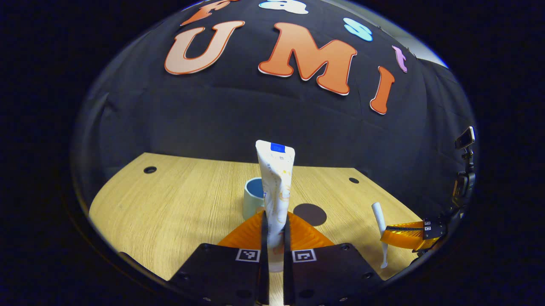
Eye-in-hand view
Of the spot at pixel x=297, y=168 and the spot at pixel x=263, y=78, which sits deeper in the scene?
Between the spot at pixel x=263, y=78 and the spot at pixel x=297, y=168, the one that lies farther from the camera is the spot at pixel x=297, y=168.

Quick one: depth of the spot at pixel x=338, y=120 (cm)?
The camera sees the spot at pixel x=338, y=120 at a depth of 52.5 centimeters.

How much extra distance from the camera does the spot at pixel x=200, y=143 have compared with the spot at pixel x=329, y=218 (cm)?
Seen from the camera, the spot at pixel x=200, y=143 lies further off than the spot at pixel x=329, y=218 by about 16.0 centimeters.

What's the range from the camera to the spot at pixel x=359, y=153 (cm)?
Along the camera's viewing axis, the spot at pixel x=359, y=153 is 64.9 centimeters out.

What's the as-the-crow-flies distance from the spot at pixel x=297, y=168 to the spot at pixel x=200, y=143 (cm)?
A straight line from the spot at pixel x=297, y=168 to the spot at pixel x=200, y=143 would be 44.9 centimeters long.

Measure the spot at pixel x=273, y=80 to the spot at pixel x=359, y=153, straight line. I need it in cm.
A string stretched from the spot at pixel x=273, y=80 to the spot at pixel x=359, y=153 would measure 60.9 centimeters.

